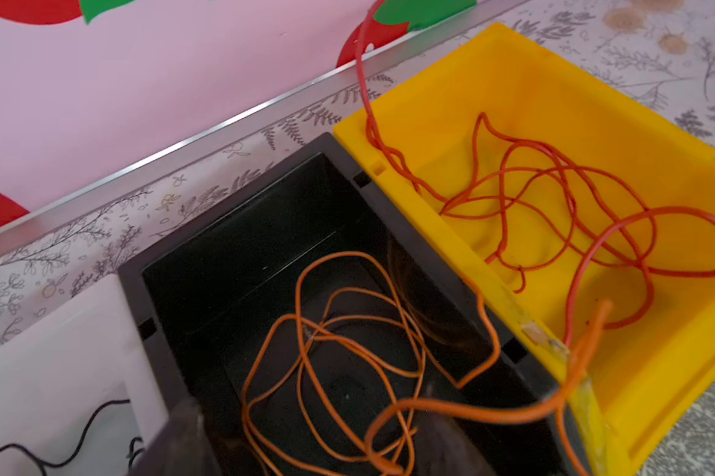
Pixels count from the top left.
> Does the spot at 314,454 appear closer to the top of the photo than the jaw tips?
no
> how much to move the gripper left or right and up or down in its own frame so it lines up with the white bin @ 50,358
11.7 cm to the left and 5.9 cm down
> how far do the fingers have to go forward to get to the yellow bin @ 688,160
9.9 cm
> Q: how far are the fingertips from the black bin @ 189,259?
11.9 cm
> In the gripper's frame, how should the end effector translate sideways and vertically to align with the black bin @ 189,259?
5.8 cm to the left and 2.9 cm down
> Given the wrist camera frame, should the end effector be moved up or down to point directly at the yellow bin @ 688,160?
up
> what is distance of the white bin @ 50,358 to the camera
18.3 cm
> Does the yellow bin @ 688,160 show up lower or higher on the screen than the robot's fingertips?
higher
